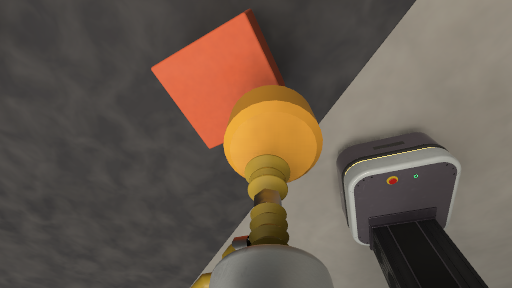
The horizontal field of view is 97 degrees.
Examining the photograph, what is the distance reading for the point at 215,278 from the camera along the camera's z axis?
0.067 m

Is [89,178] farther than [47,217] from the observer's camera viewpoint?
No

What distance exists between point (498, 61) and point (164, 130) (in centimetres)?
138.7

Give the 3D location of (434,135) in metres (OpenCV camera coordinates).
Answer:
(0.920, -0.044, 1.180)

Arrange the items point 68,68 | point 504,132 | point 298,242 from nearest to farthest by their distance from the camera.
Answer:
point 68,68 < point 504,132 < point 298,242

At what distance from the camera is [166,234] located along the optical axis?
1.314 feet

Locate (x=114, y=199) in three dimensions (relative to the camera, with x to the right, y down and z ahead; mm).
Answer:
(-221, 87, 357)

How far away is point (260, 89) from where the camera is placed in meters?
0.124

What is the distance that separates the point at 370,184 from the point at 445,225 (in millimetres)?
524

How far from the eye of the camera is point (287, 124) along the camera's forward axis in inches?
4.28

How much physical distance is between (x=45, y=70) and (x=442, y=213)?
4.943 feet

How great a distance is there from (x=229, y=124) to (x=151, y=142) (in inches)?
8.74

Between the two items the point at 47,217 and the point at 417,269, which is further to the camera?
the point at 417,269

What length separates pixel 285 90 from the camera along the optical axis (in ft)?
0.399

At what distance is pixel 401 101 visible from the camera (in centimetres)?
108.8

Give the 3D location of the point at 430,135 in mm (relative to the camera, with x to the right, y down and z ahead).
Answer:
(900, -44, 1181)

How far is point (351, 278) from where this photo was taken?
6.329 feet

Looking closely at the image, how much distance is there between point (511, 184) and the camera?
1336 millimetres

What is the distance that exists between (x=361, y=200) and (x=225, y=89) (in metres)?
1.109

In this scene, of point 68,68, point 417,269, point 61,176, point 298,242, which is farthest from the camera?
point 298,242

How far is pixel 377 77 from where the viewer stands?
3.385 ft

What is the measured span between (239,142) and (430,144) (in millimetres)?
1212

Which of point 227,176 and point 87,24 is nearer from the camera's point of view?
point 87,24
